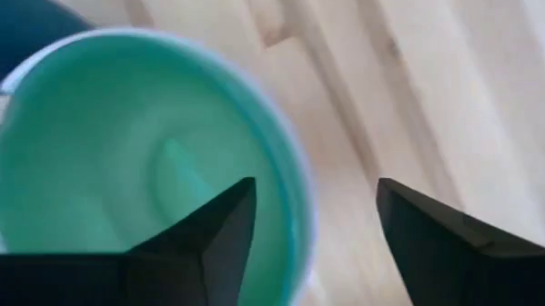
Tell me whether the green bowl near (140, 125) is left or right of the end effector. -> left
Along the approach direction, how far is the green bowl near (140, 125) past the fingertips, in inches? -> about 3.5 in
